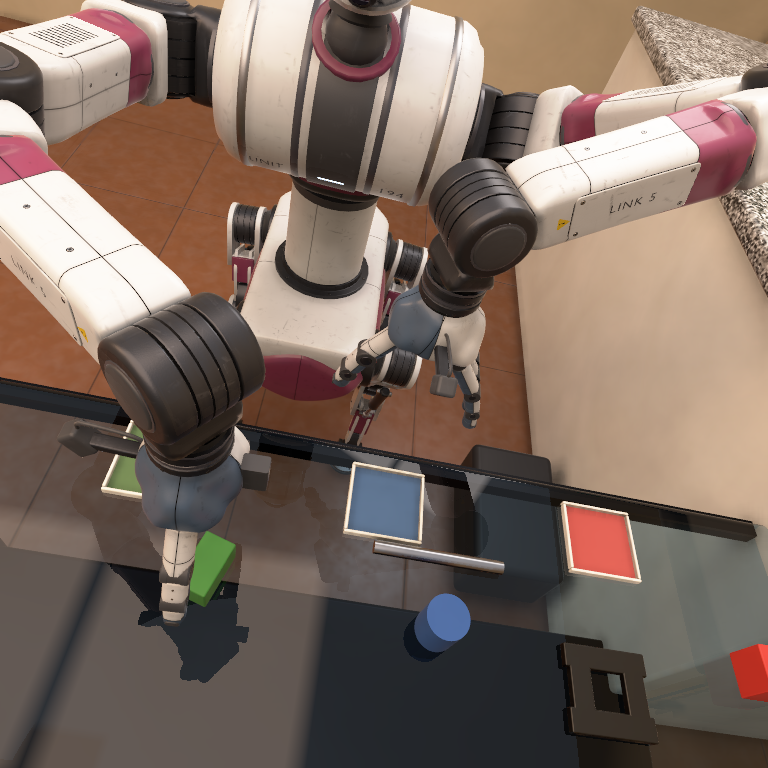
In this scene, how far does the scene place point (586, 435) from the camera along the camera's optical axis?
141.3cm

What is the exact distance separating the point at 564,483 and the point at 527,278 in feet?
2.920

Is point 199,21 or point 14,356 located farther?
point 14,356

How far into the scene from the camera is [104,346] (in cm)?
30.3

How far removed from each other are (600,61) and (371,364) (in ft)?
8.329

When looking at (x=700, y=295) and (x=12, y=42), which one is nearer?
(x=12, y=42)

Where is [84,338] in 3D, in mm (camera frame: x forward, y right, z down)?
(342, -181, -27)

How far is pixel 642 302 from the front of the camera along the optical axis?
128.4cm

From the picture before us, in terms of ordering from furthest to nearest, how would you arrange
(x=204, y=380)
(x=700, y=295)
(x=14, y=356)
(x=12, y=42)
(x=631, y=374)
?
(x=14, y=356) > (x=631, y=374) > (x=700, y=295) > (x=12, y=42) > (x=204, y=380)

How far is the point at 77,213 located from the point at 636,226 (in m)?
1.333

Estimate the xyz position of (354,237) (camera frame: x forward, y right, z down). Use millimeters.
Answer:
(1057, -55, -273)

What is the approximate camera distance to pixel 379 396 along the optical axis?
126.9cm

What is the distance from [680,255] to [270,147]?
2.928 feet

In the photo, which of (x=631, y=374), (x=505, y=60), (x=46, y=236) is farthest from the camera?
(x=505, y=60)

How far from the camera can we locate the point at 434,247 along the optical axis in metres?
0.496

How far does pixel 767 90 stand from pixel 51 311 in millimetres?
566

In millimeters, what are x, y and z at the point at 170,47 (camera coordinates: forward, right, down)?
(683, -257, -406)

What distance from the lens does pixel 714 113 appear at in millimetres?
448

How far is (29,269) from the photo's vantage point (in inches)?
13.61

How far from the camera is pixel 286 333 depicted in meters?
1.062

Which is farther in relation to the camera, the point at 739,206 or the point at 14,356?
the point at 14,356

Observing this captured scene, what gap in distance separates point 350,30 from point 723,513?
0.887m

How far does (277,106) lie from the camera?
66.1cm
